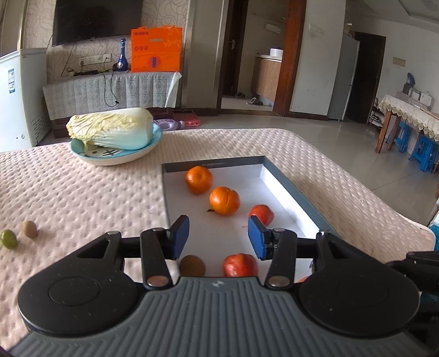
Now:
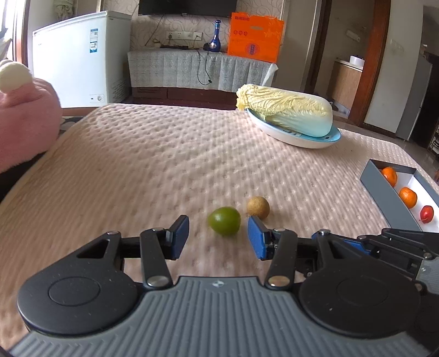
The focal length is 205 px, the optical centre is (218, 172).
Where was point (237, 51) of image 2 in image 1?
[140, 66]
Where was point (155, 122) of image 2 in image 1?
[14, 167]
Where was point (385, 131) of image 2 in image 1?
[314, 116]
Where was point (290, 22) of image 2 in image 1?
[196, 27]
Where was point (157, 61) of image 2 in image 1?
[68, 91]
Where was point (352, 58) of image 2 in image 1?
[272, 50]
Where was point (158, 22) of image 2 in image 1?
[70, 50]
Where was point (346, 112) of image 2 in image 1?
[271, 105]
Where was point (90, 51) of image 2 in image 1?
[10, 91]
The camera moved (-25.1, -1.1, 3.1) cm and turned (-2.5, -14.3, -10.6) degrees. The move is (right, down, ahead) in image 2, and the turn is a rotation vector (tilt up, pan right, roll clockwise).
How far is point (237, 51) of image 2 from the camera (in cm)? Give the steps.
In image 1: (140, 66)
Lens distortion: too large to triangulate
Depth by eye ≈ 142.5 cm
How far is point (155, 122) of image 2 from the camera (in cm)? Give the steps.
In image 1: (14, 167)
Lens distortion: too large to triangulate
Depth by eye ≈ 35.4 cm
